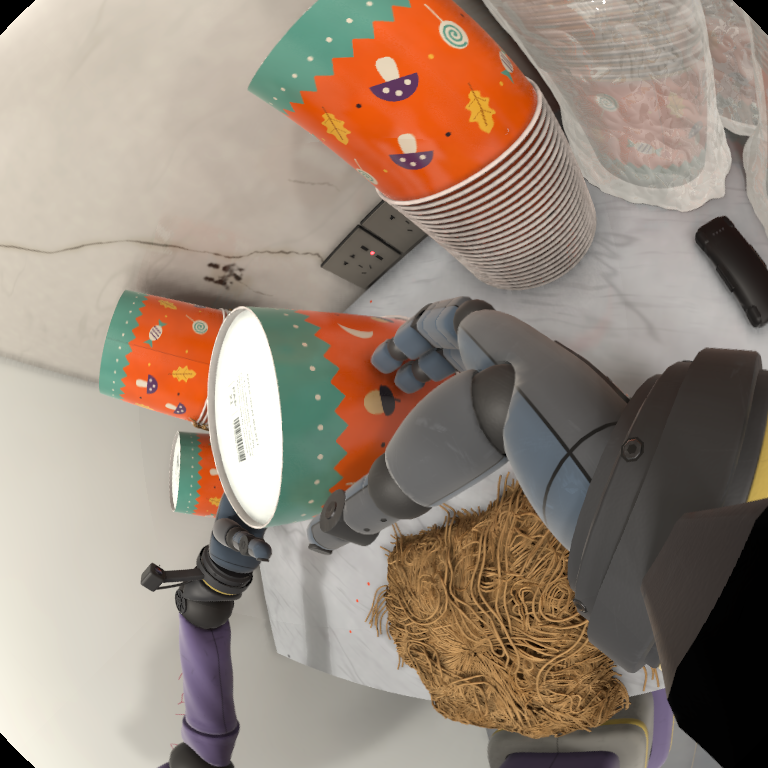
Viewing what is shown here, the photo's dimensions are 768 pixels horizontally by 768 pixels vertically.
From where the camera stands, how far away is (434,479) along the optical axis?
3.02 inches

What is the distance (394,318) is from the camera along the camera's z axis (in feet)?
0.93

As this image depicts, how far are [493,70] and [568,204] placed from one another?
12.8cm

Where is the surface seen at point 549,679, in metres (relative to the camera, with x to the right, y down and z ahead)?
(0.126, 0.226, 0.137)

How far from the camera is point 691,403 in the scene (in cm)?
2.8

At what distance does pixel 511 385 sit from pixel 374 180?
0.21 m

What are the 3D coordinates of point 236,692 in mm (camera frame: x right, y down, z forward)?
(-308, 644, 369)

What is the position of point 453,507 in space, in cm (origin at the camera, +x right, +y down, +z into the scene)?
(7.2, 12.7, 30.0)

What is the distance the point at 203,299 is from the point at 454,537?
0.47 m

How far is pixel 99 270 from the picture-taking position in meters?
0.30

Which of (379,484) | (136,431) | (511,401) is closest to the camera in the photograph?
(511,401)

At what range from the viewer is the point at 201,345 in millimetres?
331

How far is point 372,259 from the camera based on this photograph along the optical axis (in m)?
0.43

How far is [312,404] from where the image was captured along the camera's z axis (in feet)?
0.49

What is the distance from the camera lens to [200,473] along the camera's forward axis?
0.42 metres

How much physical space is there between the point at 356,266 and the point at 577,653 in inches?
20.08

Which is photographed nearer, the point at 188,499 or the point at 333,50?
the point at 333,50

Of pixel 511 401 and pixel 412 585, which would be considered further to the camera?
pixel 412 585

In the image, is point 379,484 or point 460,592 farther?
point 460,592

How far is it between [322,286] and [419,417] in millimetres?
429

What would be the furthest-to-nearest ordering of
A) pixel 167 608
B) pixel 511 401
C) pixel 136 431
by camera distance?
pixel 136 431
pixel 167 608
pixel 511 401

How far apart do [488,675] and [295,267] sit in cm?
52.6

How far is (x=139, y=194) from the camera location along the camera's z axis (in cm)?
24.3
